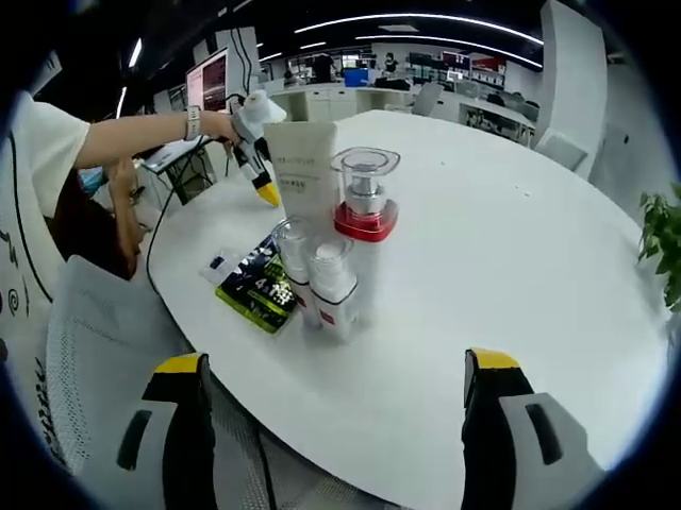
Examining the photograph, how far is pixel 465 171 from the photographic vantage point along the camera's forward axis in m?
0.448

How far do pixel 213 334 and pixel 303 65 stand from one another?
177.54 inches

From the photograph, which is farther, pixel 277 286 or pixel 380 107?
pixel 380 107

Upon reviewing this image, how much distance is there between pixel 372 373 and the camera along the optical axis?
0.624 ft

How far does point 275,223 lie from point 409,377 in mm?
299

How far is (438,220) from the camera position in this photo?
331mm

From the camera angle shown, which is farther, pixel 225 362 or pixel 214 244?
pixel 214 244

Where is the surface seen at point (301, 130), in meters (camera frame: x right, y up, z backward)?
(-0.022, 0.078, -0.123)

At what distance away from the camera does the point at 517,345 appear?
177mm

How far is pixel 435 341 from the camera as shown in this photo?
0.203 meters

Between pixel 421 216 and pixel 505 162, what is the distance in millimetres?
470

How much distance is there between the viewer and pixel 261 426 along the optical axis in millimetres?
172

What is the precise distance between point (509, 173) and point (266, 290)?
2.091 ft

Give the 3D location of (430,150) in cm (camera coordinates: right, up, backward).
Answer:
(26.1, 29.7, -54.5)

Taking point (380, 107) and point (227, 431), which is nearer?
point (227, 431)

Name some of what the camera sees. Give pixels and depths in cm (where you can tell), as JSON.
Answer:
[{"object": "white tube", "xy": [301, 172], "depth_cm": 14.3}, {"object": "mesh chair", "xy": [106, 361]}, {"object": "flat pouch", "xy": [259, 285], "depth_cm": 27.0}, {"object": "red collar", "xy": [365, 213], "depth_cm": 13.8}]

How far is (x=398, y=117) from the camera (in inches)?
33.51

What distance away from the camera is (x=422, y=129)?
2.312ft
